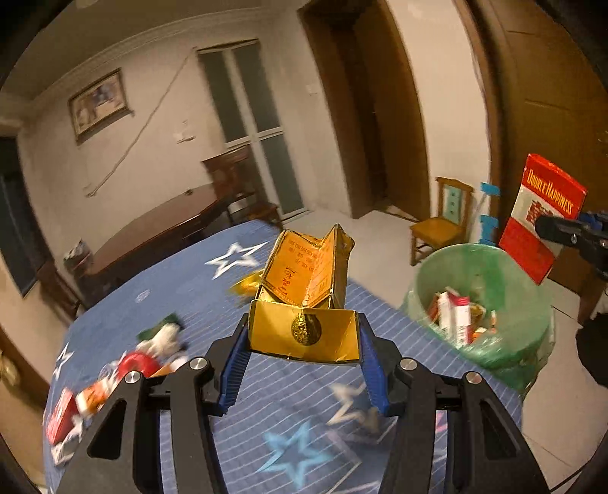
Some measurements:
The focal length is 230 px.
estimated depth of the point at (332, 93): 1.57 m
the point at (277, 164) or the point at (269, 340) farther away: the point at (277, 164)
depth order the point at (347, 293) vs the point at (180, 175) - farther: the point at (180, 175)
